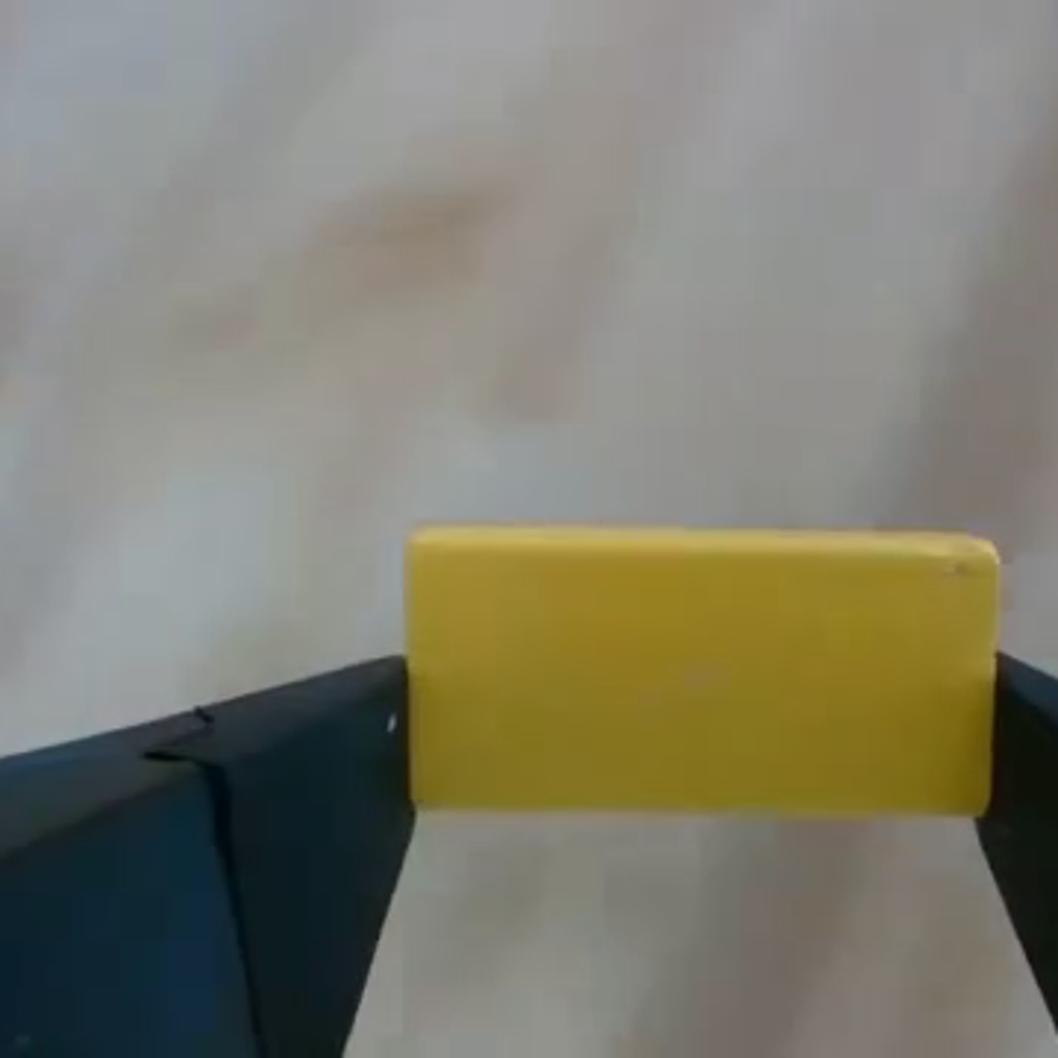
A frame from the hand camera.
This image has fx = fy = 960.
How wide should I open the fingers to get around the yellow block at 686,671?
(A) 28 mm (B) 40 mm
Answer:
A
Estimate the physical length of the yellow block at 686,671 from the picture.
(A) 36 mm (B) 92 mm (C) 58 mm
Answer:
C
